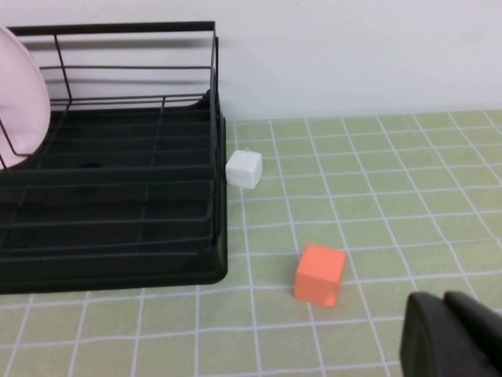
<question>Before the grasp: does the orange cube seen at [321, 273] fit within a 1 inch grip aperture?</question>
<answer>no</answer>
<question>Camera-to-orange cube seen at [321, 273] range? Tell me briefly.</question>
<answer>Depth: 15.2 inches.</answer>
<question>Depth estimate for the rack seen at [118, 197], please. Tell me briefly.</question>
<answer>18.8 inches.</answer>
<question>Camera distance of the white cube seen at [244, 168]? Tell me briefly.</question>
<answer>Close to 20.0 inches.</answer>
